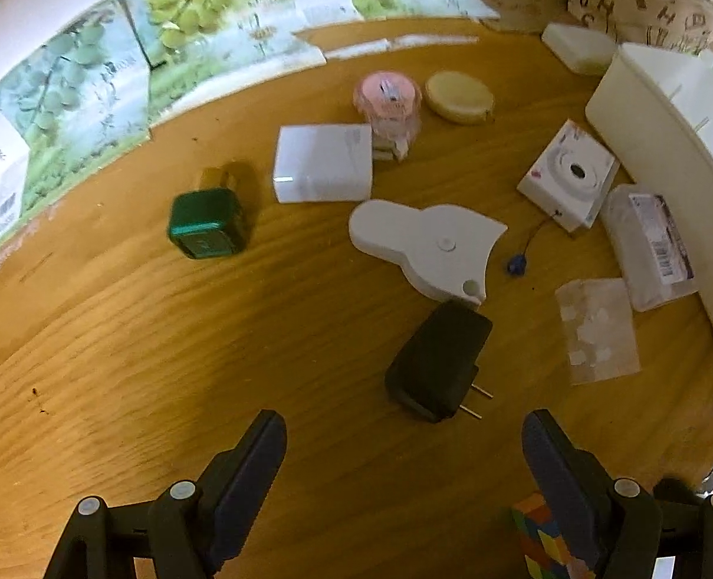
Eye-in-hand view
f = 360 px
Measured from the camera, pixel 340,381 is 18.5 centimetres away.
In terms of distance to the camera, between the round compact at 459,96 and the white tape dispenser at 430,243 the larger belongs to the round compact.
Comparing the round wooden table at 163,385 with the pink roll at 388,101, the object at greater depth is the pink roll.
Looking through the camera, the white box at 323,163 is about 19.4 centimetres away.
